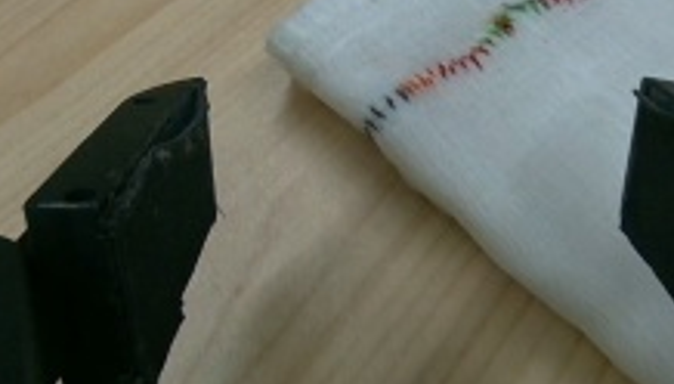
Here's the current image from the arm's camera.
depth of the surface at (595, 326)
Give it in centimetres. 11.6 cm
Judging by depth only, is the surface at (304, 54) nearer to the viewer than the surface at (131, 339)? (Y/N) N
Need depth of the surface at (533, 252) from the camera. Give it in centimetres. 10.9 cm
